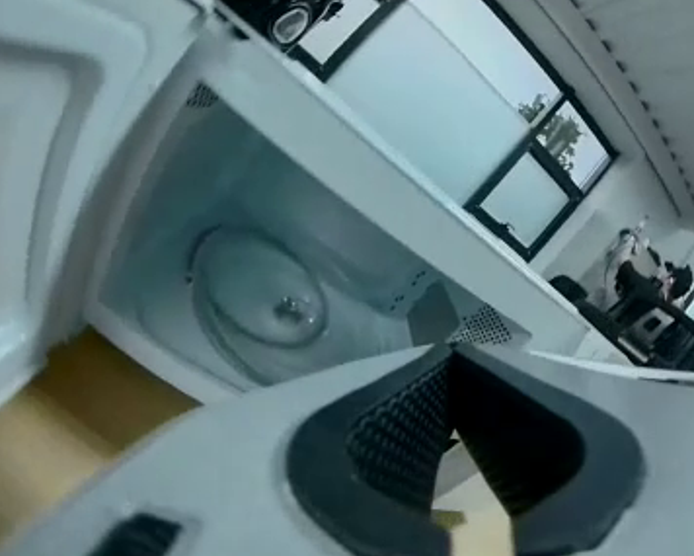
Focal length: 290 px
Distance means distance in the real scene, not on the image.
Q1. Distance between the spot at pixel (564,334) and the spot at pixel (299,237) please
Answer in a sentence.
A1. The distance of the spot at pixel (564,334) from the spot at pixel (299,237) is about 33.7 centimetres.

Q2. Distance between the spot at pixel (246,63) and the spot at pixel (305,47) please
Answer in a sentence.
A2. The distance of the spot at pixel (246,63) from the spot at pixel (305,47) is about 240.5 centimetres.

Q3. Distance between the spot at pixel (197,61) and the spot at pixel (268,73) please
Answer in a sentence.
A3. The distance of the spot at pixel (197,61) from the spot at pixel (268,73) is about 3.7 centimetres.

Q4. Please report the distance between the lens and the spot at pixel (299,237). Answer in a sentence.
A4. The spot at pixel (299,237) sits 41.4 centimetres from the camera.

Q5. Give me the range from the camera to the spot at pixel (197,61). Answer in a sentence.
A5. In this image, the depth of the spot at pixel (197,61) is roughly 11.9 centimetres.

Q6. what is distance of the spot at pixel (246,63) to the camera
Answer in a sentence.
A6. The estimated depth of the spot at pixel (246,63) from the camera is 12.0 centimetres.

